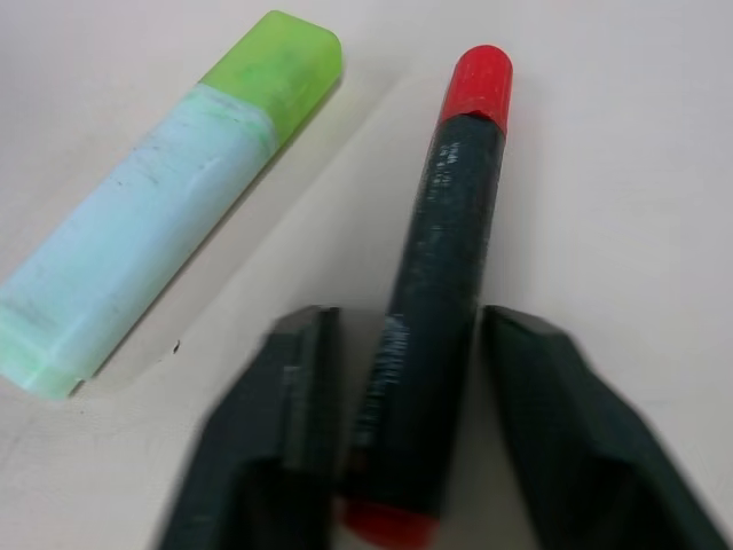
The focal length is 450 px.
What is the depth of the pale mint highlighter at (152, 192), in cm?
8.9
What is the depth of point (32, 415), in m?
0.09
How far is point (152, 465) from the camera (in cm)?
8.4
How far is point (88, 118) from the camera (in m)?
0.12
